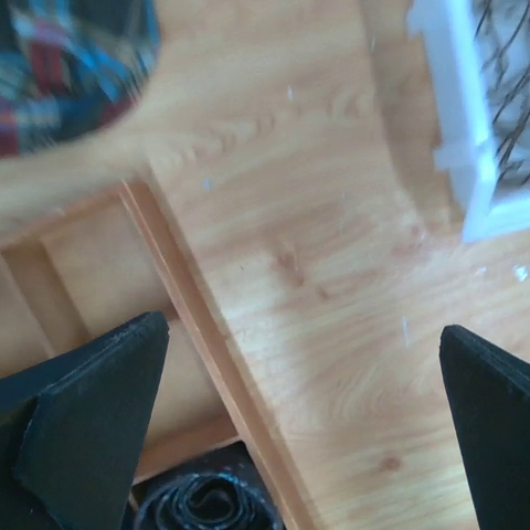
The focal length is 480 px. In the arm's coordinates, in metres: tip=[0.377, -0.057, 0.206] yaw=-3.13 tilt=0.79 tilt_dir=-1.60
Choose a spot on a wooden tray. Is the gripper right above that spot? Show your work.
Wooden tray: pixel (28, 297)
Spot straight below the gripper: (294, 272)
Gap right in the picture ~ -0.162 m
Gap up in the picture ~ -0.013 m
Picture right, in the arm's axes = (cos(yaw), sin(yaw)) = (cos(-3.13), sin(-3.13)) = (-1.000, -0.012)
Picture up, in the arm's axes = (-sin(yaw), cos(yaw)) = (0.012, -1.000)
Move = gap right * picture right + gap up * picture up = -0.162 * (-1.000, -0.012) + (-0.013) * (0.012, -1.000) = (0.162, 0.015) m
Target = tip + move = (0.377, -0.057) + (0.162, 0.015) = (0.539, -0.042) m
Length of the move = sqrt(0.162**2 + 0.015**2) = 0.163 m
Lined up (within 0.02 m)? 0.163 >= 0.02, so no
